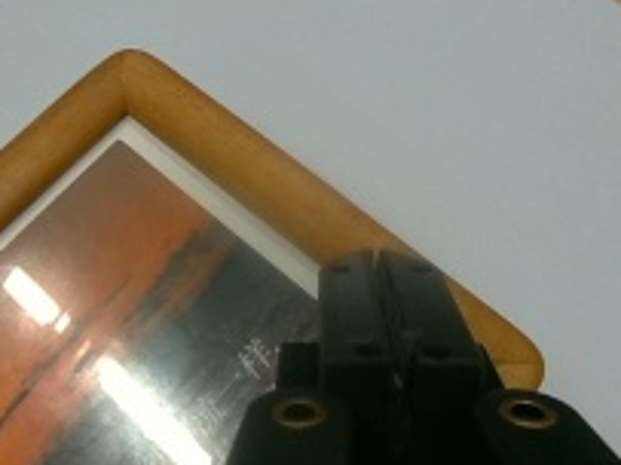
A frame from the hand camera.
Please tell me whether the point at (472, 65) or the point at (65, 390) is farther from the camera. the point at (472, 65)
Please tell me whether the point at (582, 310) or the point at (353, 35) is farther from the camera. the point at (353, 35)
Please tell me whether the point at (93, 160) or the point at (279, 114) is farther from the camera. the point at (279, 114)
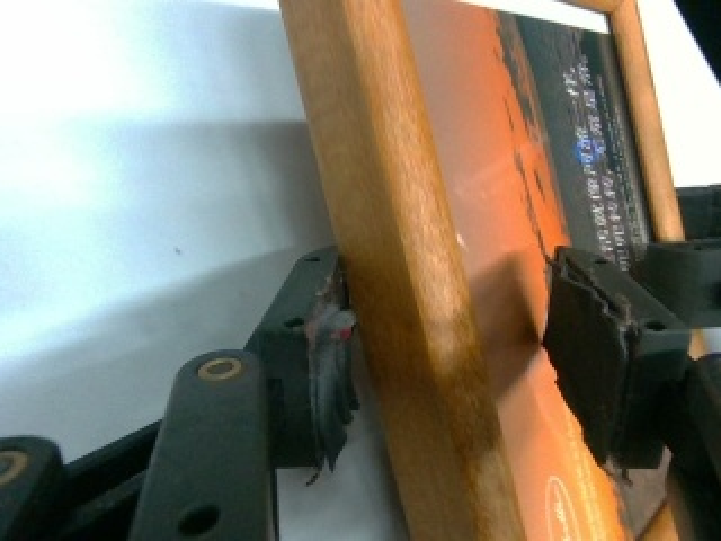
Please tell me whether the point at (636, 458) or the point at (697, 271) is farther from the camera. the point at (697, 271)
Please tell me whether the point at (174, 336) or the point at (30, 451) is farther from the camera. the point at (174, 336)
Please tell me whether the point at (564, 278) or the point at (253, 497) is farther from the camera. the point at (564, 278)
